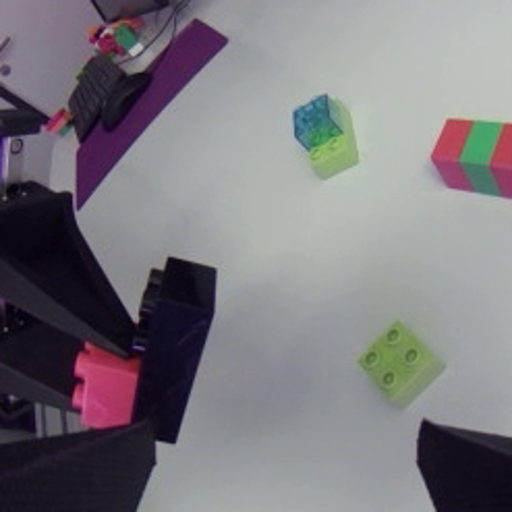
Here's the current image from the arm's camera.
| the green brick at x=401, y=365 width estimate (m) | 0.04 |
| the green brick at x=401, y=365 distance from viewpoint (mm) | 231 |
